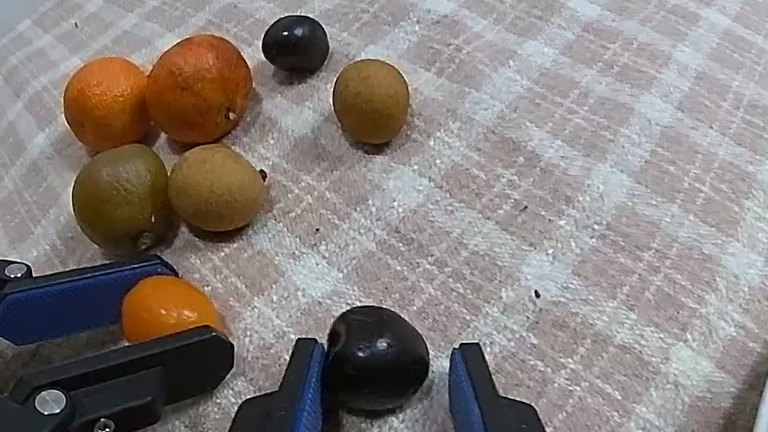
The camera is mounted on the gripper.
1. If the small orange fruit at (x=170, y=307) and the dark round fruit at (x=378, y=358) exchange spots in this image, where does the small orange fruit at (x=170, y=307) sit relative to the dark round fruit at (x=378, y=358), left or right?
Right.
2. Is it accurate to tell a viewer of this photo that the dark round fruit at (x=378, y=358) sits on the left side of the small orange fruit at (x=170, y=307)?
No.
